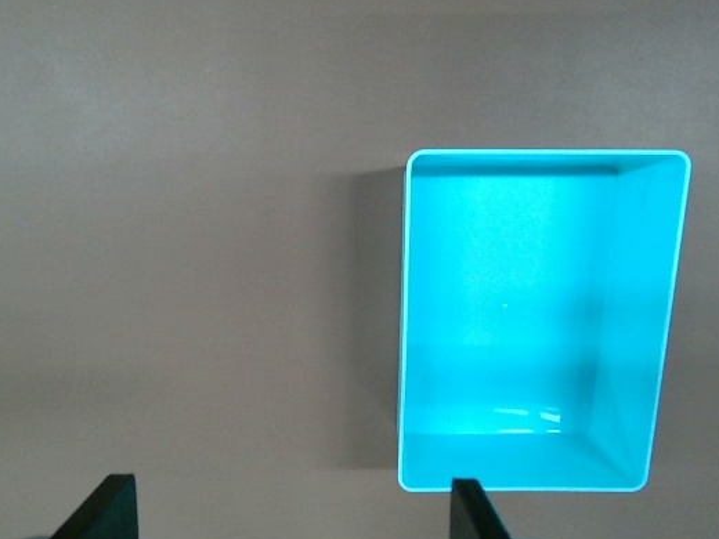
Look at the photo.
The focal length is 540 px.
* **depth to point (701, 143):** 56 cm
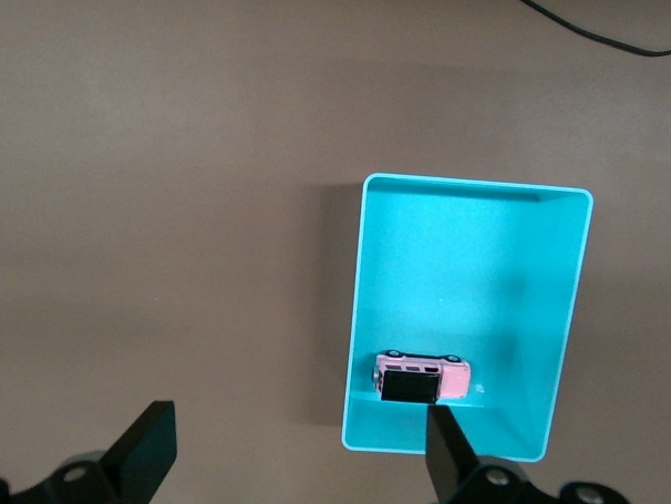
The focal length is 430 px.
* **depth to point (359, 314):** 57 cm
